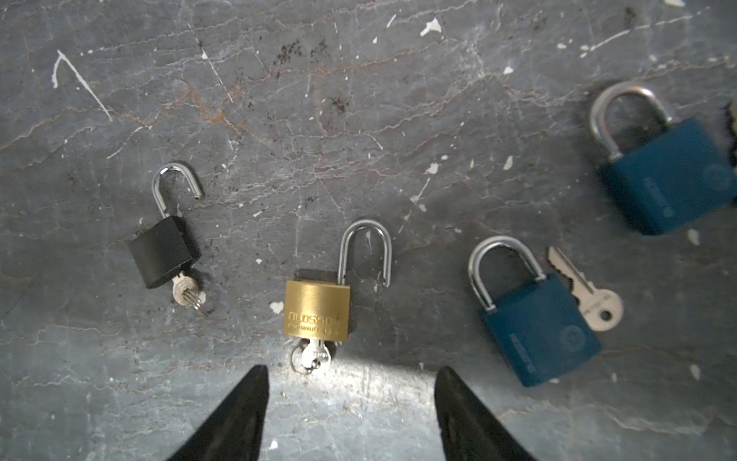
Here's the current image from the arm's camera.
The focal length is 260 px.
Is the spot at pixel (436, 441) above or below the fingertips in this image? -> below
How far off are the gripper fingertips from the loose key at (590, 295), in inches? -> 4.7 inches
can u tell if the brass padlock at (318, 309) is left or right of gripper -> left
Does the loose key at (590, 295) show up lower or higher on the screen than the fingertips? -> higher
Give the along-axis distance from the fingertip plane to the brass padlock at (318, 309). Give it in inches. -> 1.6 inches
